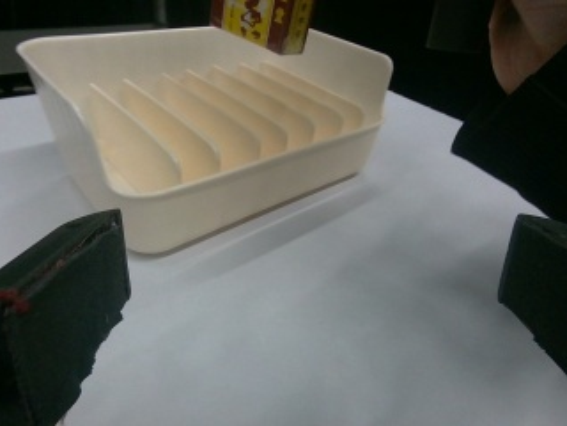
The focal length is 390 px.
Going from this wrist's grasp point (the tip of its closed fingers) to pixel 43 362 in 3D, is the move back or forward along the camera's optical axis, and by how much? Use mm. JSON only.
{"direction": "back", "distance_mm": 55}

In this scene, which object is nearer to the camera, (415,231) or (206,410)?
(206,410)

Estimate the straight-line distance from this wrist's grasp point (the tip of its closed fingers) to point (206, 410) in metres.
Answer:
0.099

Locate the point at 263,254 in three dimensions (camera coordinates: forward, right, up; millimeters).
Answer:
(242, -13, -26)

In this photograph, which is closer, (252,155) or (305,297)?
(305,297)

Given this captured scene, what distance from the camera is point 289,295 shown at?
21.8 centimetres

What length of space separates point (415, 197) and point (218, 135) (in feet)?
0.545

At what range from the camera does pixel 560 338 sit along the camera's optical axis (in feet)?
0.249

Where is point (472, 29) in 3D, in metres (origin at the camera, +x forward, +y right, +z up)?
(0.164, 0.080, 0.078)

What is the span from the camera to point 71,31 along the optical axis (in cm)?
153.9

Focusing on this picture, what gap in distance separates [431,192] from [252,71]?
7.25 inches

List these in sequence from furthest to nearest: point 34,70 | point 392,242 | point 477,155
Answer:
1. point 392,242
2. point 34,70
3. point 477,155

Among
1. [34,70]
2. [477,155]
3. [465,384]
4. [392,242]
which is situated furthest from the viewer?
[392,242]

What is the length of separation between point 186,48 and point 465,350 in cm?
28.7

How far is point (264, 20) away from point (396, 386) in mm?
202

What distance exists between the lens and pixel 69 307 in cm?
6.5

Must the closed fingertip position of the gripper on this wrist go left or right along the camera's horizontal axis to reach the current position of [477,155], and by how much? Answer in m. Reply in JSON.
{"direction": "right", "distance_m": 0.067}

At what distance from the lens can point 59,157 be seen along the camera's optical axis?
30.5 cm

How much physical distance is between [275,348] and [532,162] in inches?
5.36

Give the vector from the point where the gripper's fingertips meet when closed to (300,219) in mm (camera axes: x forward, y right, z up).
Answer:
(161, 4, 3)

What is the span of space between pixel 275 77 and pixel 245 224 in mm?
154

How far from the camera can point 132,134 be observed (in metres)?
0.237

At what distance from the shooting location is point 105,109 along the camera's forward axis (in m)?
0.257

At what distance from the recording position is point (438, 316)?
0.716 feet

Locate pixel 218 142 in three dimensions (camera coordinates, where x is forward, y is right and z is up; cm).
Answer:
(26.0, -4.4, 4.7)

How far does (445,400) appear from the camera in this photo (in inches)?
7.01

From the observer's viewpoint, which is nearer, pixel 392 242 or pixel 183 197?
pixel 183 197
